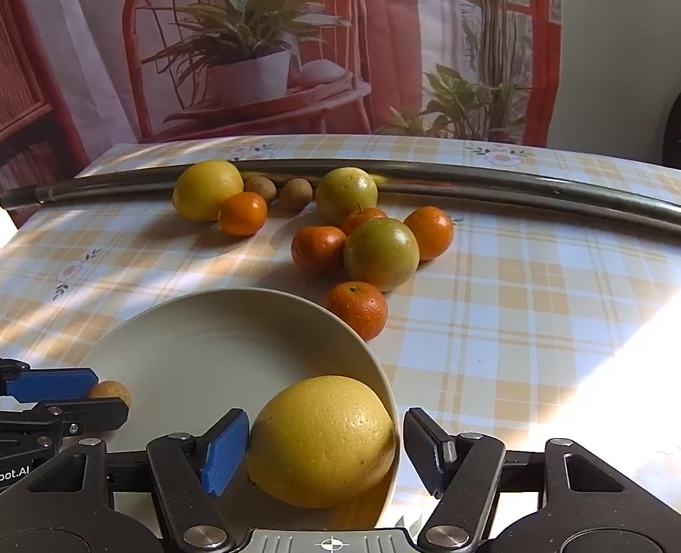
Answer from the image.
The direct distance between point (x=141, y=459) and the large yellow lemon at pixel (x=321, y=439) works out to 5.8 cm.
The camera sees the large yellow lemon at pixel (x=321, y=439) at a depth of 12.2 cm.
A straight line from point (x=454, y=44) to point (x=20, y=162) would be 83.9 cm long.
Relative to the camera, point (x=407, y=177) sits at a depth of 33.1 cm.
